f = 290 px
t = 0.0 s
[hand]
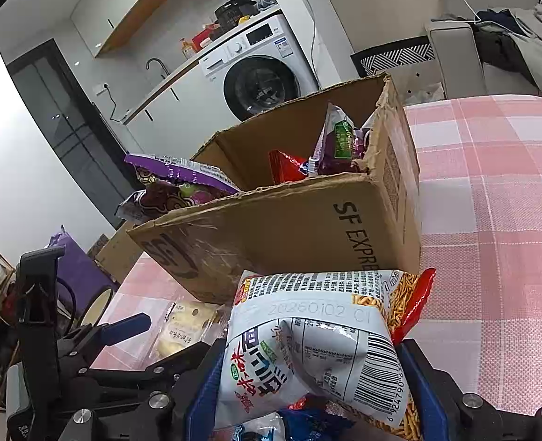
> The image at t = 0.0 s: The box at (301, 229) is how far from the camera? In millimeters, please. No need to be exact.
141 millimetres
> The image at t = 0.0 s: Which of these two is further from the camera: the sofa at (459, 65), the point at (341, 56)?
The point at (341, 56)
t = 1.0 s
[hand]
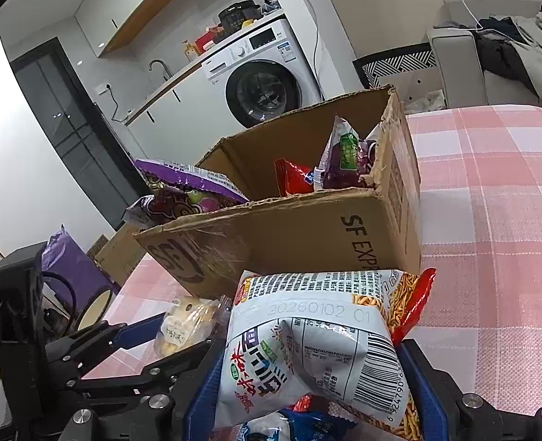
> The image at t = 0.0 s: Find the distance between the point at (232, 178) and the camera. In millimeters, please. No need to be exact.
346 millimetres
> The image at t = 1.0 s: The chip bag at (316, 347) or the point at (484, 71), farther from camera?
The point at (484, 71)
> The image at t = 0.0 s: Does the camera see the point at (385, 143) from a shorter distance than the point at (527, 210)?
Yes
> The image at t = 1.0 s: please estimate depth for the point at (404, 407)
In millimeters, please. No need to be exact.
68 millimetres
